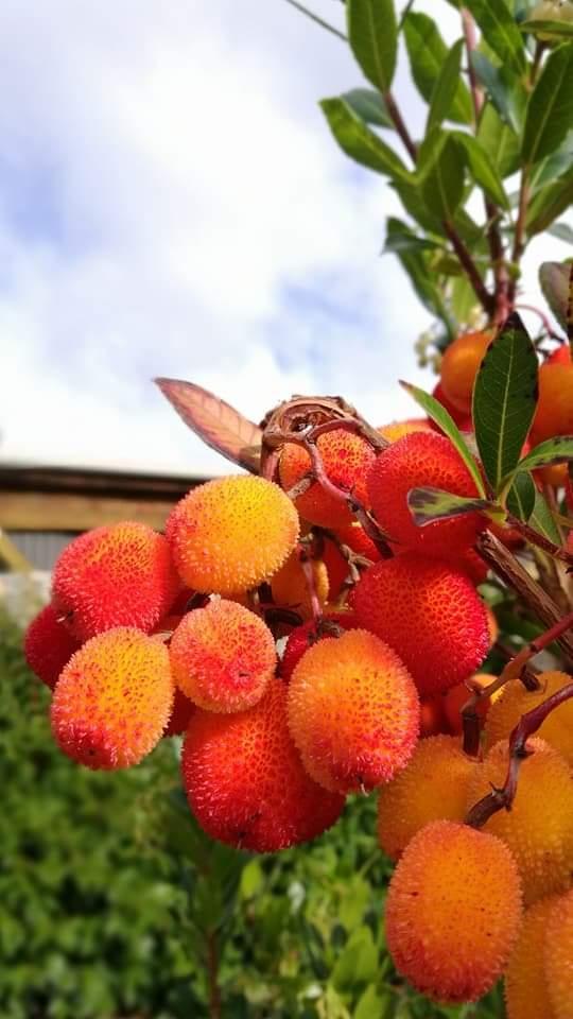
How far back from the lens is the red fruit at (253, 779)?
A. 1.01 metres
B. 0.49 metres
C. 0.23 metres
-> C. 0.23 metres
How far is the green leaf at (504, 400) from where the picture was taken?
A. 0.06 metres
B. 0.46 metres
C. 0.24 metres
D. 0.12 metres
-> C. 0.24 metres
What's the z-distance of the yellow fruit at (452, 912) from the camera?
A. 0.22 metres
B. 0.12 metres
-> A. 0.22 metres
